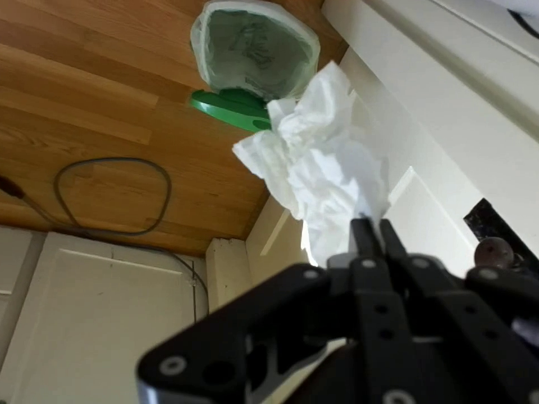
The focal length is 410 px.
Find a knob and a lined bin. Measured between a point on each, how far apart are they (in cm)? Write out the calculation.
Knob: pixel (493, 253), depth ~ 56.3 cm
Lined bin: pixel (268, 62), depth ~ 110.5 cm
Difference in the image plane ~ 56.1 cm
Depth difference = 110.5 - 56.3 = 54.2 cm
Total distance = sqrt(difference in the image plane**2 + depth difference**2) = sqrt(56.1**2 + 54.2**2) = 78.0 cm
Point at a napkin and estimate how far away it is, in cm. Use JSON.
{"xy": [319, 151], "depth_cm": 17.5}
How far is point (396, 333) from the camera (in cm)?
8.9
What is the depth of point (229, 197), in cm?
147.5
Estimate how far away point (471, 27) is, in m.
0.619
